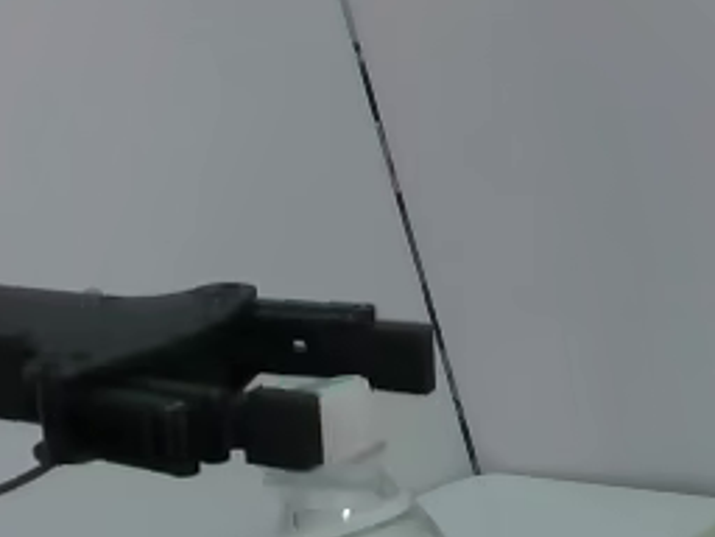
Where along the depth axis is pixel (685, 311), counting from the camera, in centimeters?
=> Around 85.0 cm.
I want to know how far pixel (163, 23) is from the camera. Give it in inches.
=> Around 38.5 in.
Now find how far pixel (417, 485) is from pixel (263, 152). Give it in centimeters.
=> Around 22.7 cm.
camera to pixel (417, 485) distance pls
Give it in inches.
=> Around 41.2 in.
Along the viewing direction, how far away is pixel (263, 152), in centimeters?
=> Around 100.3 cm.
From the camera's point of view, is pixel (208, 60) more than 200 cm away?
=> No.
